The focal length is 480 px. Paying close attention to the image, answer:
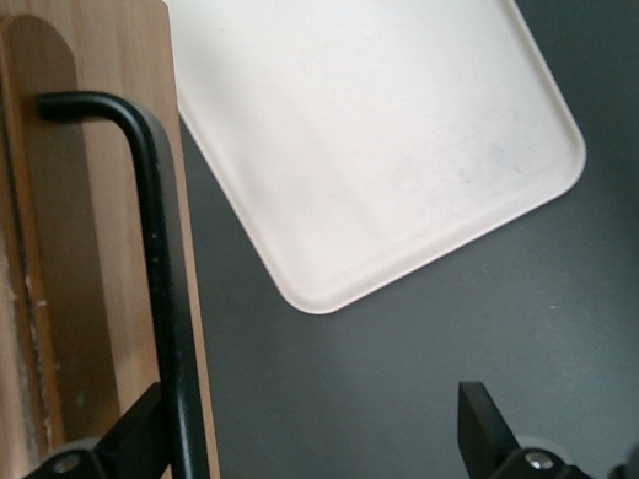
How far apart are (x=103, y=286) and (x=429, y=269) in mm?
287

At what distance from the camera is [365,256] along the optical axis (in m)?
0.397

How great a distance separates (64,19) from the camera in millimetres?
153

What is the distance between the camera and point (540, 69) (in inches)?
13.98

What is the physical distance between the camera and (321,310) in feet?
1.335

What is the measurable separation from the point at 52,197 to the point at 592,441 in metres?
0.449

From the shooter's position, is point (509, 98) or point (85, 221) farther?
point (509, 98)

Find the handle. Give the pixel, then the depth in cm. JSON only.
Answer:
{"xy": [159, 253], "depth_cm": 13.0}

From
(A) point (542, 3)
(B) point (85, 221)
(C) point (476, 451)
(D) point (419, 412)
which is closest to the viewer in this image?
(C) point (476, 451)

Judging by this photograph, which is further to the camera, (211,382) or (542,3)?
(211,382)

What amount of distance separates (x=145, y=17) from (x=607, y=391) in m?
0.434

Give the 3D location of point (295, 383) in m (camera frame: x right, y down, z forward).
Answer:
(-0.021, 0.128, 0.424)

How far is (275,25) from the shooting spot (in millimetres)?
376

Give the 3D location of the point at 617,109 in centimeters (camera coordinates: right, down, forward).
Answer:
(23.4, -10.2, 35.5)

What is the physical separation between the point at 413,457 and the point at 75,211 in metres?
0.377

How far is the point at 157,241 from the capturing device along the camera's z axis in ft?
0.427

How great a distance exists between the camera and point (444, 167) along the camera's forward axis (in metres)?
0.378

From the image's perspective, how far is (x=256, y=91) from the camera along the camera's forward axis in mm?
386
